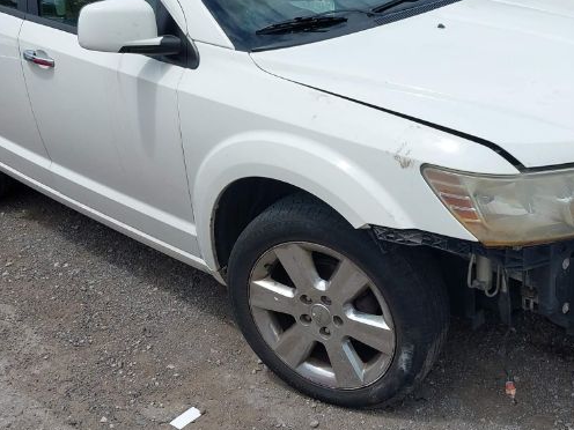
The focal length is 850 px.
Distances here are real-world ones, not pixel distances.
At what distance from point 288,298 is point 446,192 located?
0.82 metres

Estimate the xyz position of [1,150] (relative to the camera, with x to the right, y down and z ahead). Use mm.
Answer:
(-1478, -335, 4449)

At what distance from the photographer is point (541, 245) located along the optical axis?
2436mm

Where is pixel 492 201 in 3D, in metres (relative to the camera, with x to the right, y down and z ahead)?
(0.58, -0.04, 2.37)

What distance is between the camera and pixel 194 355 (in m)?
3.53

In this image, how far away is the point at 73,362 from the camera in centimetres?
357

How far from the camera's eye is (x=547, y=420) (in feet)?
9.54

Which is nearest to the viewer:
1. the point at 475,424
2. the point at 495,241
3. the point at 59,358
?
the point at 495,241

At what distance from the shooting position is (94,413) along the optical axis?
3243 mm

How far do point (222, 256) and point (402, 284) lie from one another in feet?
2.87

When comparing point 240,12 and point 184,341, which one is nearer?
point 240,12

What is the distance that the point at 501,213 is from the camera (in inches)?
93.5

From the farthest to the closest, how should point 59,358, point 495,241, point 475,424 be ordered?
point 59,358 > point 475,424 > point 495,241

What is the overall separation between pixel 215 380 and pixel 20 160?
5.58ft

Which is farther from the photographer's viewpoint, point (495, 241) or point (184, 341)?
point (184, 341)

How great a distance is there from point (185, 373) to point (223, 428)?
397 millimetres

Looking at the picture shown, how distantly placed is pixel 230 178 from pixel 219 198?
143mm

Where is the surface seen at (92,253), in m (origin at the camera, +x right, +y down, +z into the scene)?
(-1.02, 0.20, 4.50)

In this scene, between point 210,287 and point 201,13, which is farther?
point 210,287

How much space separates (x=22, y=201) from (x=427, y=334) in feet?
11.0

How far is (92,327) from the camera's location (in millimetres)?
3815

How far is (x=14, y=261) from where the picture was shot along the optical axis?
453 centimetres

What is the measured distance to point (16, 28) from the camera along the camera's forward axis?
3914mm
